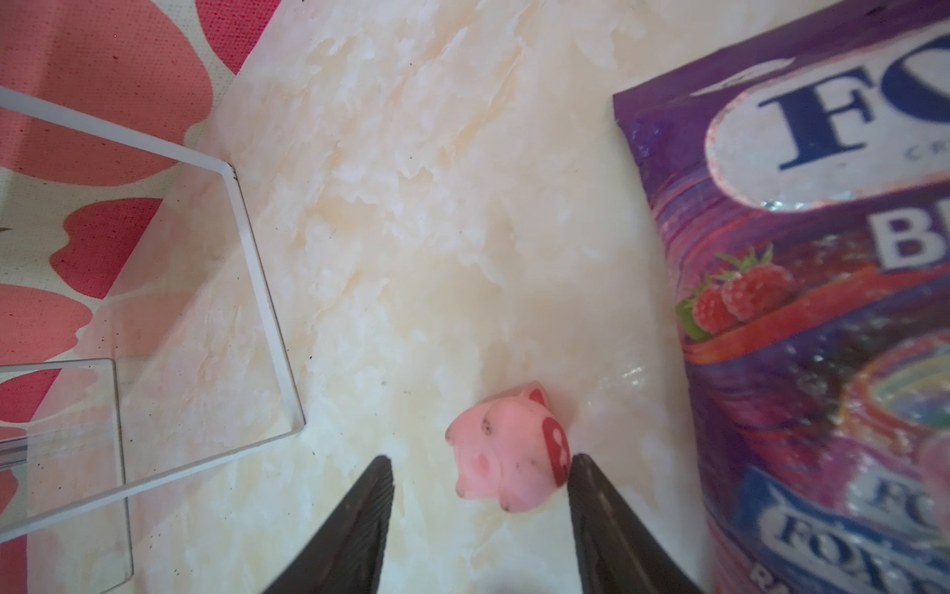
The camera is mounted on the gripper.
The camera depth at the purple candy bag at <822, 309> is 7.0 centimetres.
The side offset from the fingertips to the purple candy bag at <822, 309> works out to 7.3 centimetres to the right.
The tool-frame vertical offset from the gripper line to the purple candy bag at <822, 309> comes out to 5.1 centimetres up.
